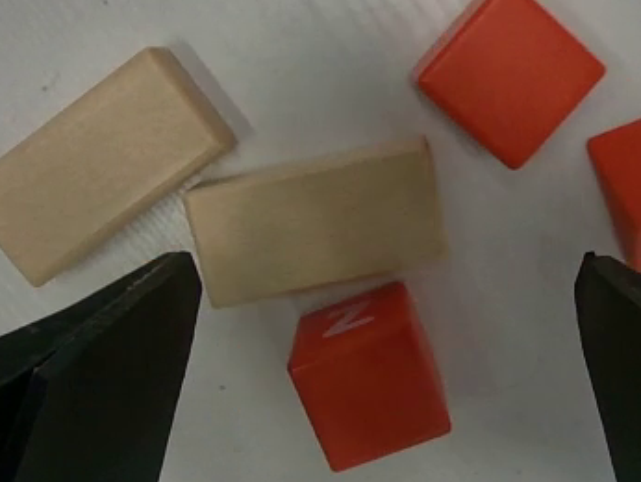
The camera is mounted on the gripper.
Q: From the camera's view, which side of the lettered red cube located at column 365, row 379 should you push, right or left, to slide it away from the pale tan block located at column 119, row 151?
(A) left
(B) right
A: A
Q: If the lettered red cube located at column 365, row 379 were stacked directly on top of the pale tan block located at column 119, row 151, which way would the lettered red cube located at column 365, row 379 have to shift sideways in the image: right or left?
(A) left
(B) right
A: A
